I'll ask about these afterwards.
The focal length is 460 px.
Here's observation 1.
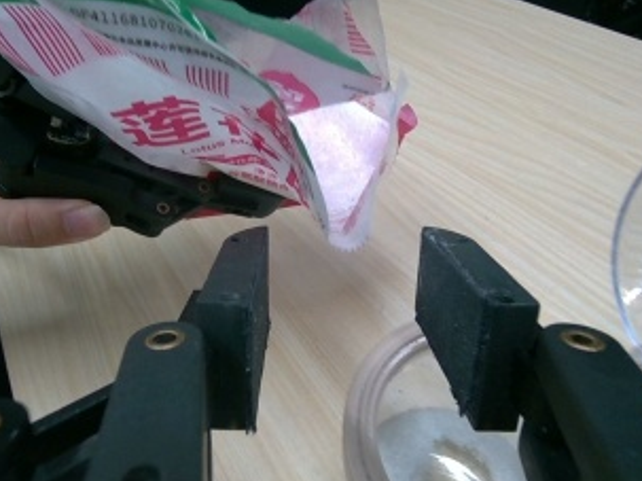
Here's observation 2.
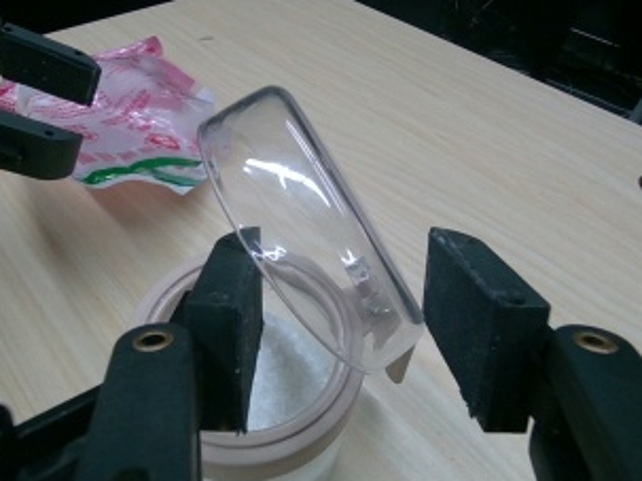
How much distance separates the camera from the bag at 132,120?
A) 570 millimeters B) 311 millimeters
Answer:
B
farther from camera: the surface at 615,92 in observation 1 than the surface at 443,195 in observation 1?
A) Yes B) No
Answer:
A
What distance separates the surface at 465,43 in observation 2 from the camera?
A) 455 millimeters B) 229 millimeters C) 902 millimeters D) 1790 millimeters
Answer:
D
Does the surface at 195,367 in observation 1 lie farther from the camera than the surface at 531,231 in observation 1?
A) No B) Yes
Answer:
A
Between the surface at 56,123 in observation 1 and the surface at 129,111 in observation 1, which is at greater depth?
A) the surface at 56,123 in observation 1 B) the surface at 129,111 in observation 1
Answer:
A
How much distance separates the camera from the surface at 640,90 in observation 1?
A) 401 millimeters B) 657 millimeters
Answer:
A
